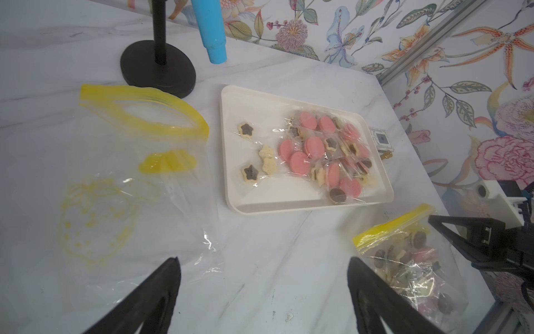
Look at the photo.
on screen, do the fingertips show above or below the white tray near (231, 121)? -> The fingertips appear below the white tray near (231, 121) in the photo.
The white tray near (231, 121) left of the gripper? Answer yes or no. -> Yes.
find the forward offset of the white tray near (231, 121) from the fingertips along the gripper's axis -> The white tray near (231, 121) is 267 mm ahead.
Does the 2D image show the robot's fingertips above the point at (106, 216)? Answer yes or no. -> No.
